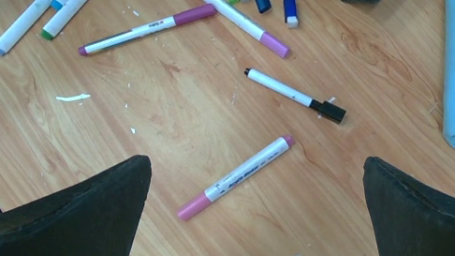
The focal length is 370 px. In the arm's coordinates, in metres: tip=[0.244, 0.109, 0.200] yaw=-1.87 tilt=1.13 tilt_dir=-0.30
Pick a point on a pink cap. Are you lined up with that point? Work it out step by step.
Pink cap: pixel (199, 202)
Spot straight below the gripper: (260, 195)
Gap right in the picture ≈ -0.054 m
Gap up in the picture ≈ -0.006 m
Picture right, in the arm's axes = (cos(yaw), sin(yaw)) = (cos(-1.87), sin(-1.87)) = (-0.295, -0.956)
Picture up, in the arm's axes = (-sin(yaw), cos(yaw)) = (0.956, -0.295)
Move = gap right * picture right + gap up * picture up = -0.054 * (-0.295, -0.956) + (-0.006) * (0.956, -0.295) = (0.010, 0.053) m
Goal = tip + move = (0.244, 0.109) + (0.010, 0.053) = (0.254, 0.162) m
Length of the move = sqrt(0.010^2 + 0.053^2) = 0.054 m
Lined up (within 0.02 m)? 0.054 >= 0.02, so no
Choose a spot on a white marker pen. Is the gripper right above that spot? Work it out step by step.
White marker pen: pixel (215, 191)
Spot straight below the gripper: (260, 195)
Gap right in the picture ≈ -0.039 m
Gap up in the picture ≈ 0.002 m
Picture right, in the arm's axes = (cos(yaw), sin(yaw)) = (cos(-1.87), sin(-1.87)) = (-0.295, -0.956)
Picture up, in the arm's axes = (-sin(yaw), cos(yaw)) = (0.956, -0.295)
Move = gap right * picture right + gap up * picture up = -0.039 * (-0.295, -0.956) + 0.002 * (0.956, -0.295) = (0.013, 0.037) m
Goal = tip + move = (0.244, 0.109) + (0.013, 0.037) = (0.257, 0.146) m
Length of the move = sqrt(0.013^2 + 0.037^2) = 0.039 m
Lined up (within 0.02 m)? 0.039 >= 0.02, so no
